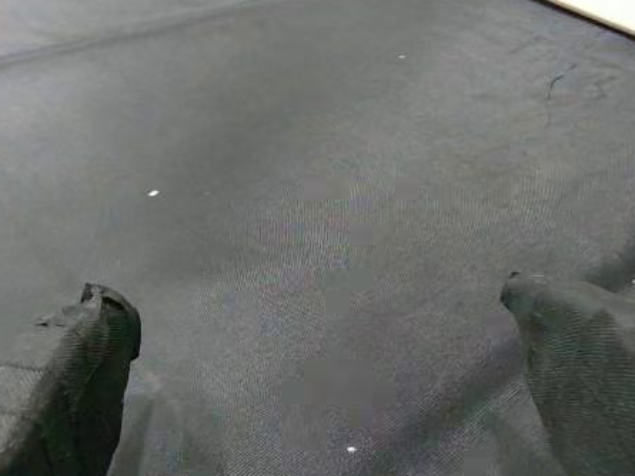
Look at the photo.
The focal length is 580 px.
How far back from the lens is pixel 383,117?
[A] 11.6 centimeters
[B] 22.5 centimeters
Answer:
B
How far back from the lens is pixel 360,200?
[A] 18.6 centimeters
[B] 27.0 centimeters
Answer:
A
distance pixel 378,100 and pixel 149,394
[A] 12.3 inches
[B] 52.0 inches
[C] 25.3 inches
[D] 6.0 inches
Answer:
D
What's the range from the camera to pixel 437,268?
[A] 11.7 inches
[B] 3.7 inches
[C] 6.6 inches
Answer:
C
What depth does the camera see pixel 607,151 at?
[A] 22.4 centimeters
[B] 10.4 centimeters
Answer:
A
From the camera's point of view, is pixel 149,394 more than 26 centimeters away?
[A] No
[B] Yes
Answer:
A
